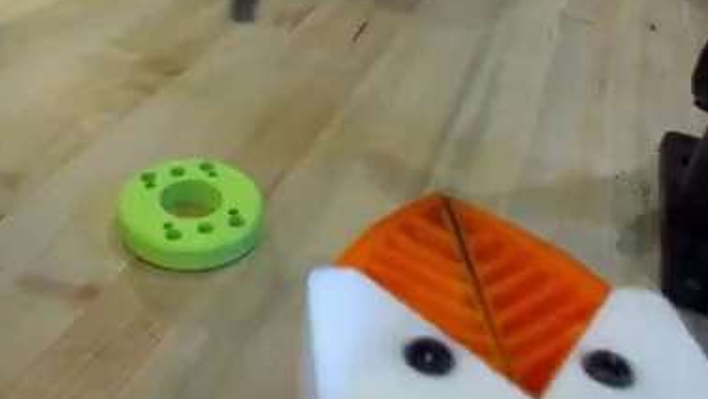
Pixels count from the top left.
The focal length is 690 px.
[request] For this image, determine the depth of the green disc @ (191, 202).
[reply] 43.4 cm
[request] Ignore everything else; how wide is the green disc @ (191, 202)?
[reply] 8.5 cm
